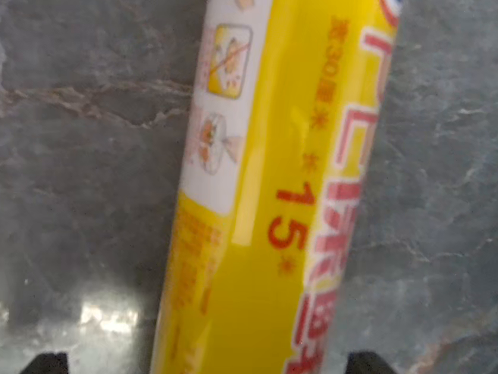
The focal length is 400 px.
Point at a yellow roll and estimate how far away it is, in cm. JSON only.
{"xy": [272, 167], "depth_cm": 7.3}
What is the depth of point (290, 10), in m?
0.07
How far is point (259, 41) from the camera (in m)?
0.07
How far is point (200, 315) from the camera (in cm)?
8.1
